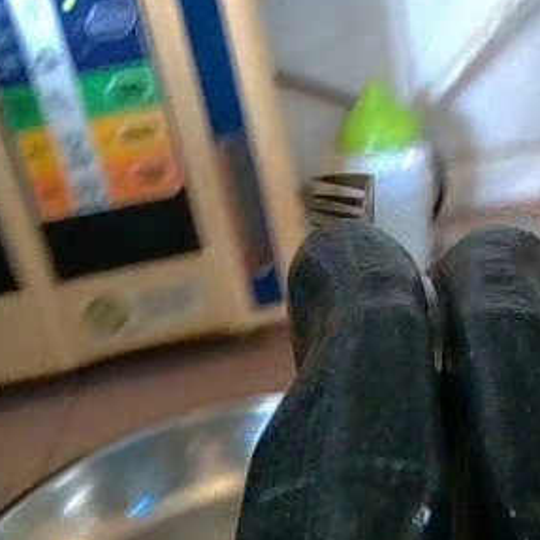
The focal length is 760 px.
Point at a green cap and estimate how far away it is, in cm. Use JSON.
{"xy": [379, 125], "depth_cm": 41.6}
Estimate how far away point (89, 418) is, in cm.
35.0
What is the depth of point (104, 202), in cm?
33.9
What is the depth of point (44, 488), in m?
0.254
